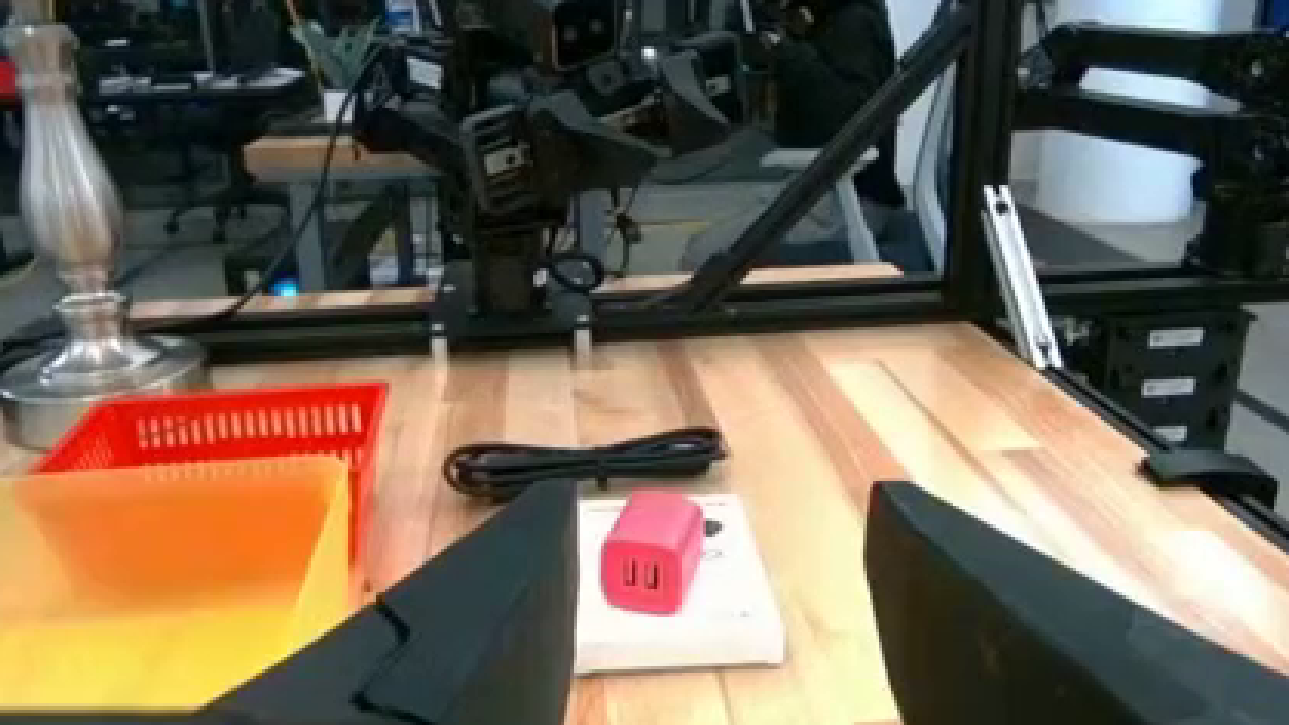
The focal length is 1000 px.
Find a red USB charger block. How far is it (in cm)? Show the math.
Position in the image: (655, 532)
Edge pixels: (642, 612), (662, 493)
Apparent span = √((662 − 642)² + (612 − 493)²) = 121 px
True span ≈ 4.8 cm
Distance from the camera = focal length × true span / apparent span = 1000 × 4.8 / 121 = 39.7 cm
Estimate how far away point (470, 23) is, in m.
0.629
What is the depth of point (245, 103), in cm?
311.1
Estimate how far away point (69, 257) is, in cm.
61.5
